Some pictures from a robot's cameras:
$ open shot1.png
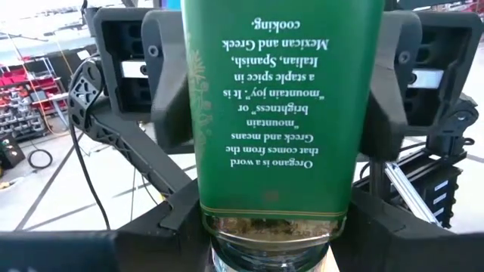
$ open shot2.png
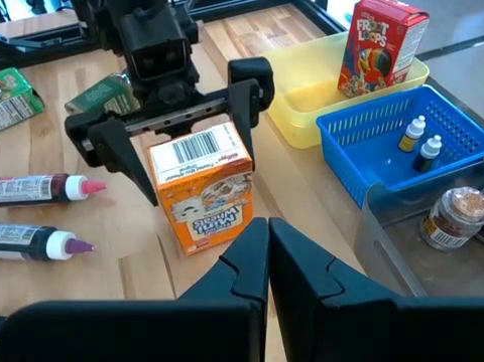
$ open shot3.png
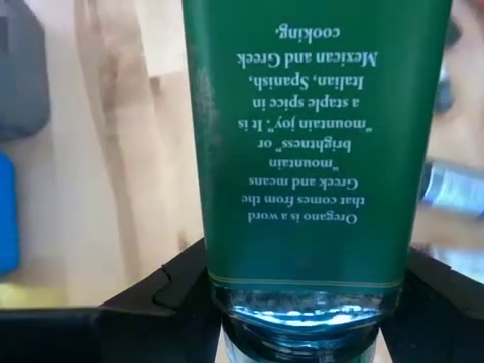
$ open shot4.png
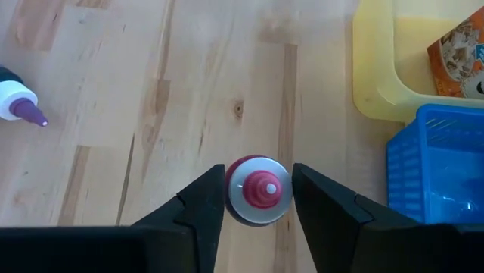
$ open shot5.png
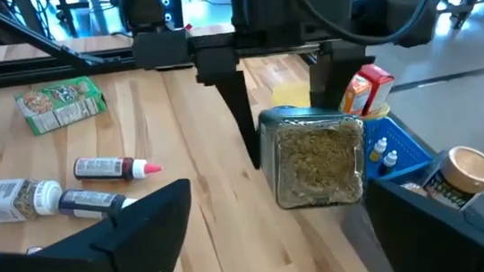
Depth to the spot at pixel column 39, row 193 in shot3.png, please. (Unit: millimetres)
Along the camera's viewing axis, the spot at pixel column 39, row 193 in shot3.png is 277 mm out.

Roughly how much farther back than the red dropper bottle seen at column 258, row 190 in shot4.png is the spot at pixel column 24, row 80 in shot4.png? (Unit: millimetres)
With the red dropper bottle seen at column 258, row 190 in shot4.png set to zero depth, the spot at pixel column 24, row 80 in shot4.png sits at 111 mm.

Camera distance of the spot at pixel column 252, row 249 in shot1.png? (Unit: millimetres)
Seen from the camera, the spot at pixel column 252, row 249 in shot1.png lies at a depth of 73 mm.

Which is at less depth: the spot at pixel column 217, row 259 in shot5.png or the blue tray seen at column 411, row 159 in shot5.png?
In the depth comparison of the spot at pixel column 217, row 259 in shot5.png and the blue tray seen at column 411, row 159 in shot5.png, the closer one is the spot at pixel column 217, row 259 in shot5.png.

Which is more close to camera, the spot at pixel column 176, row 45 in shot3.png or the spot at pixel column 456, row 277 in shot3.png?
Of the spot at pixel column 176, row 45 in shot3.png and the spot at pixel column 456, row 277 in shot3.png, nearest the camera position is the spot at pixel column 456, row 277 in shot3.png.

